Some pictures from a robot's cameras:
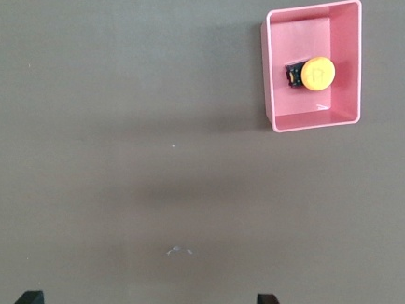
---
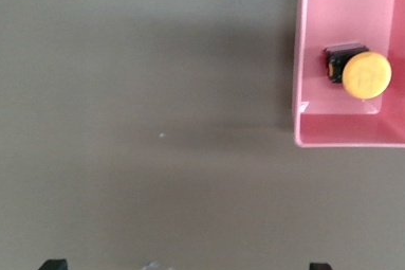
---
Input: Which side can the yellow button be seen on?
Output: Right.
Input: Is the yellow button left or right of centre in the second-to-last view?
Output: Right.
